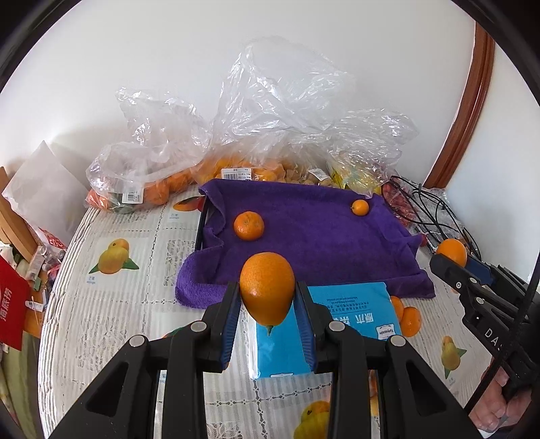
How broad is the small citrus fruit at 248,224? My estimate is 4.1 centimetres.
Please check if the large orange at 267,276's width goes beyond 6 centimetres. No.
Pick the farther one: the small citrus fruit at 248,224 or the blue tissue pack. the small citrus fruit
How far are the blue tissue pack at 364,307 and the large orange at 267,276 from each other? roughly 13.4 centimetres
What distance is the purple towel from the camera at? 31.3 centimetres from the camera.
